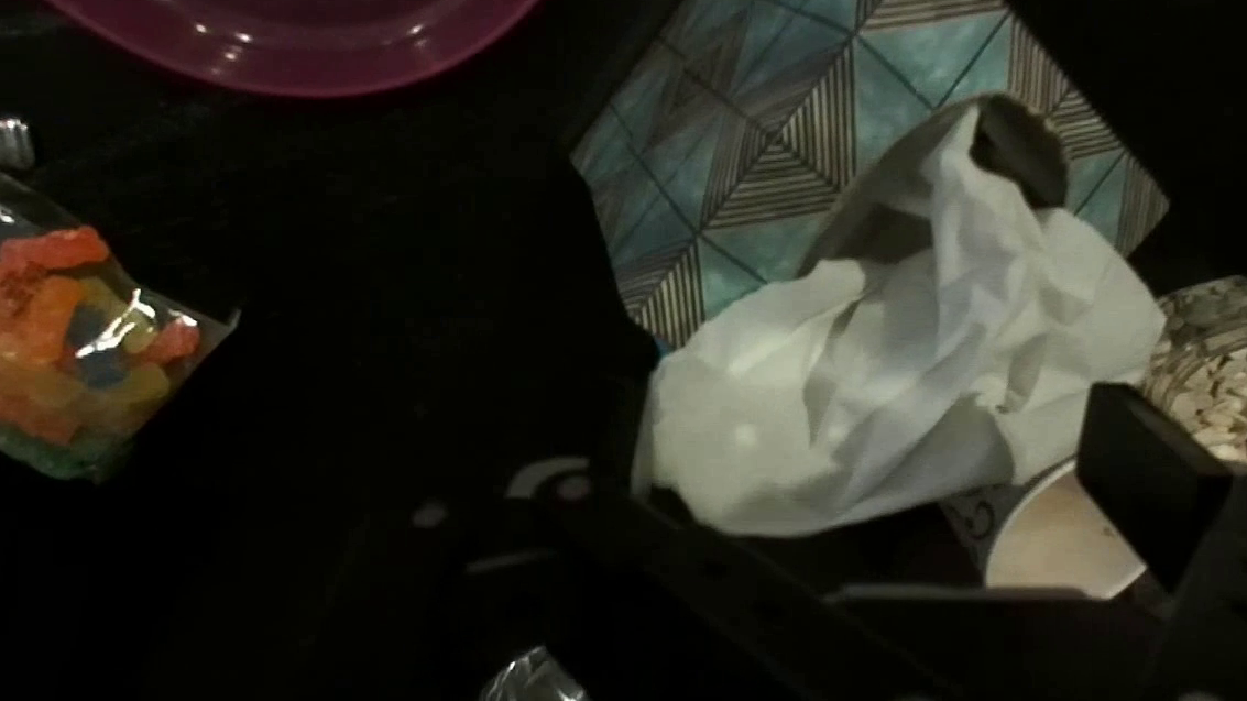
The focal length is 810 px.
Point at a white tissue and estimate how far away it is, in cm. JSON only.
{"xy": [877, 389], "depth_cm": 18.7}
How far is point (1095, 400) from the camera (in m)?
0.155
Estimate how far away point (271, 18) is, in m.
0.248
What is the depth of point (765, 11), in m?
0.209
